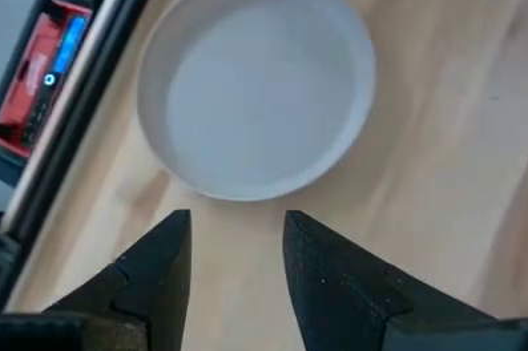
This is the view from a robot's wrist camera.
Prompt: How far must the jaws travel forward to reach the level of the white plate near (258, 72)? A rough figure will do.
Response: Close to 25 cm.

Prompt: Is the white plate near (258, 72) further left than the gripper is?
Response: No.

